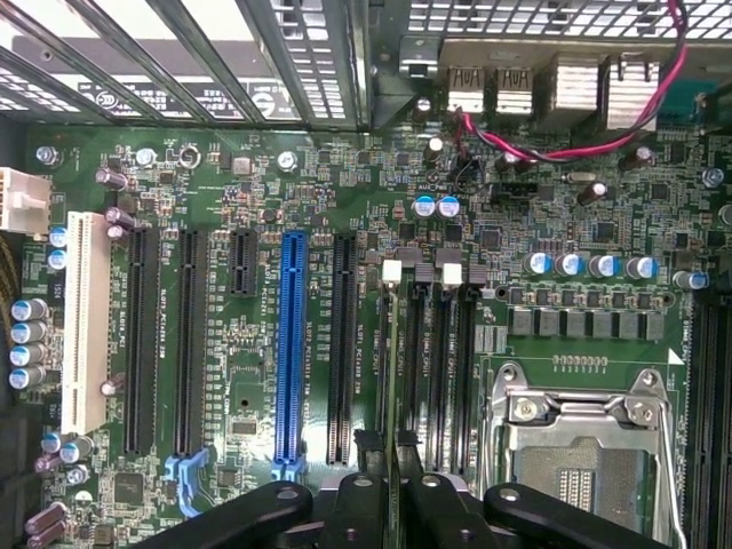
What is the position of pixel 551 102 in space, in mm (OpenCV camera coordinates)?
(65, -62, 156)

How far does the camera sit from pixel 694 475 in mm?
179

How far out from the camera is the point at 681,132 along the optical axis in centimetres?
17.9

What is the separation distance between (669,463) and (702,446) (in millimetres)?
18

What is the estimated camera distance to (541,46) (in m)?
0.147

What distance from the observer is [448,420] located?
7.11 inches

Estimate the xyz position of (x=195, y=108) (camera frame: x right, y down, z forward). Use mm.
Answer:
(-63, -64, 166)

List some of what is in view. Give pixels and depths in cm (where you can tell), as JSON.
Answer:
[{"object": "empty processor socket", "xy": [582, 456], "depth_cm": 17.8}, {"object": "ram", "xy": [391, 378]}]

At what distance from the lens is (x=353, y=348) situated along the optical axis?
7.10 inches

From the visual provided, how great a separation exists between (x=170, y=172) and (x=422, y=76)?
0.351 ft

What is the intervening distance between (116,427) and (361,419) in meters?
0.102

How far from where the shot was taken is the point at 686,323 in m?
0.179

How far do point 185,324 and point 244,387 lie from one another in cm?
3.5

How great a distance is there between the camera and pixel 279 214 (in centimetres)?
18.3

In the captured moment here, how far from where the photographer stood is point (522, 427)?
0.175 meters
